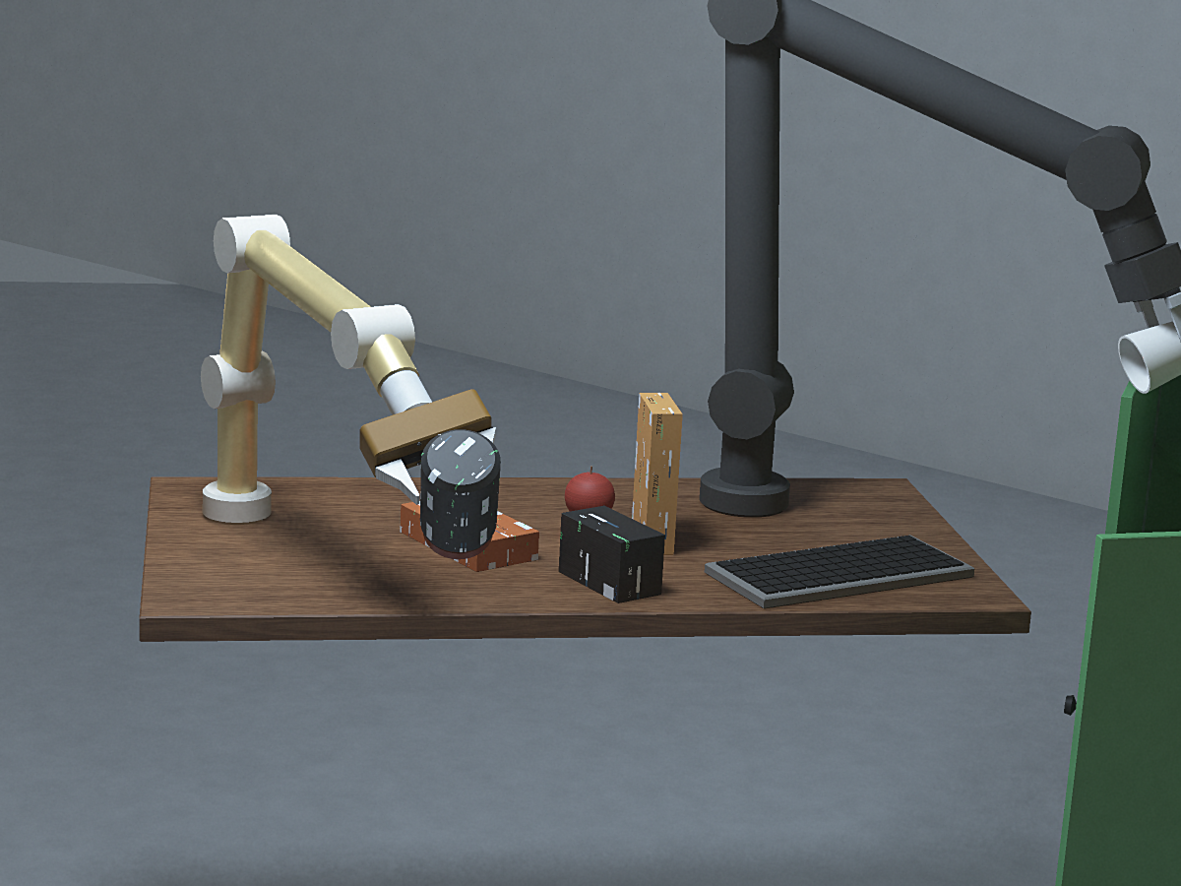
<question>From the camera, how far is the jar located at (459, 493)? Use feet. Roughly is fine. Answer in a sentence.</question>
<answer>Relative to the camera, the jar located at (459, 493) sits at a depth of 8 ft.</answer>
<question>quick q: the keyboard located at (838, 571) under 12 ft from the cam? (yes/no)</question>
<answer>yes</answer>
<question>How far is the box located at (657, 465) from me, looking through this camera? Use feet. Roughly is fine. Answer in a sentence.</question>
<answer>The distance between the lens and the box located at (657, 465) is 9 ft.</answer>
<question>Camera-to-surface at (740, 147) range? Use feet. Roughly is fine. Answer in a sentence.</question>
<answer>In this image, the depth of the surface at (740, 147) is roughly 10 ft.</answer>
